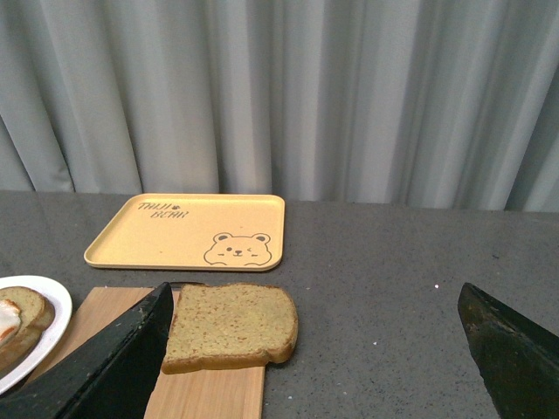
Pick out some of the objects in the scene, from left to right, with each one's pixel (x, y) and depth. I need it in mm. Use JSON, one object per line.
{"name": "brown bread slice", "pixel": [37, 312], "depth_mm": 380}
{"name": "white plate", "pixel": [58, 296], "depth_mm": 435}
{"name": "yellow tray", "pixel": [170, 231], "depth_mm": 616}
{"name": "wooden cutting board", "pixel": [203, 394], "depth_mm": 340}
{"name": "brown bread slice", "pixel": [240, 325], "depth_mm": 391}
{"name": "gray curtain", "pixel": [426, 103], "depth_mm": 638}

